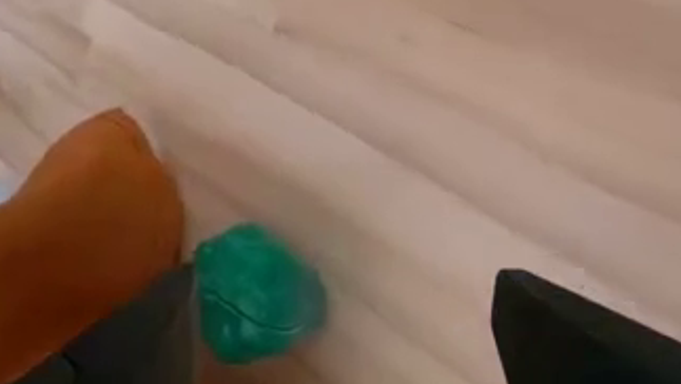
Q1. What's the range from the camera to the spot at 207,220?
a. 0.644 meters
b. 0.318 meters
A1. b

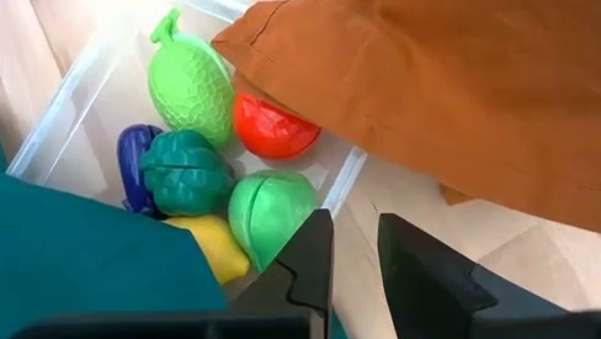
Q2. What's the range from the camera to the orange cloth located at 512,83?
a. 0.080 meters
b. 0.145 meters
A2. b

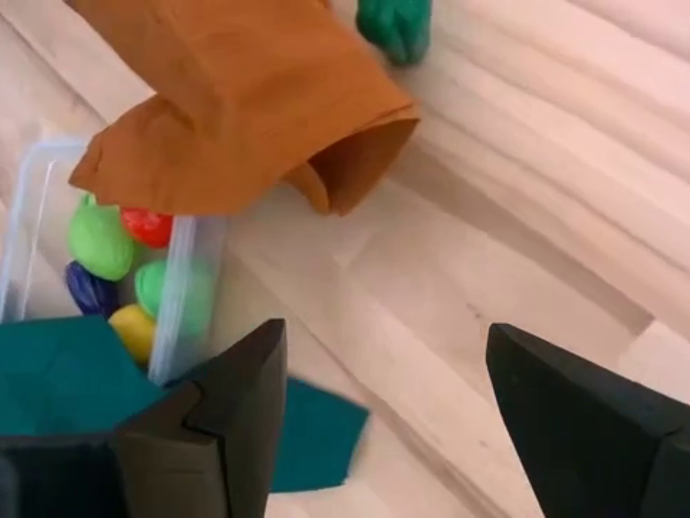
Q3. What's the range from the camera to the green cloth located at 40,366?
a. 0.143 meters
b. 0.309 meters
A3. b

